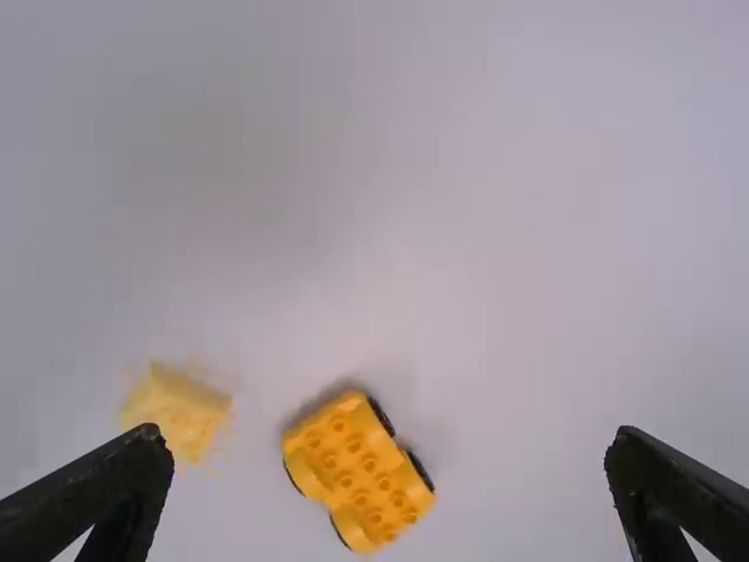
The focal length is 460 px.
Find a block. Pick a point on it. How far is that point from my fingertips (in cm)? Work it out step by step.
Where the fingertips would meet: pixel (386, 451), depth ≈ 9.5 cm
Block: pixel (344, 459), depth ≈ 24.9 cm
Ahead = object depth - fingertip depth = 24.9 - 9.5 = 15.4 cm
Right of the fingertips ≈ -2.2 cm
Down from the fingertips ≈ 6.1 cm
Total distance = √(ahead² + right² + down²) = √(15.4² + (-2.2)² + 6.1²) = 16.7 cm
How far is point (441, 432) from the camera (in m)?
0.292
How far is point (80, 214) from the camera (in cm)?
21.2
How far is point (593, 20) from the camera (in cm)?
25.1
